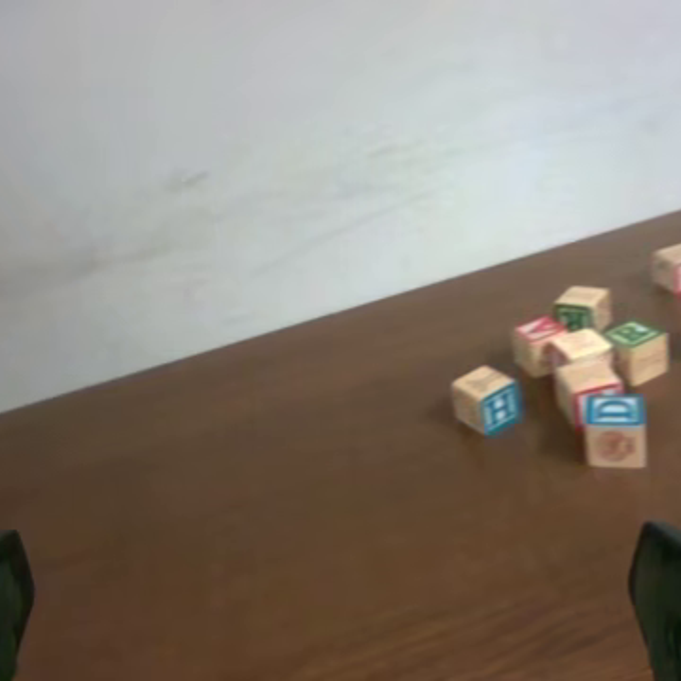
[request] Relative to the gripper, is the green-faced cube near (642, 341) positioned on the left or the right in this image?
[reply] right
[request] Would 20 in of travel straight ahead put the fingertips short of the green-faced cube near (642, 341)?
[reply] no
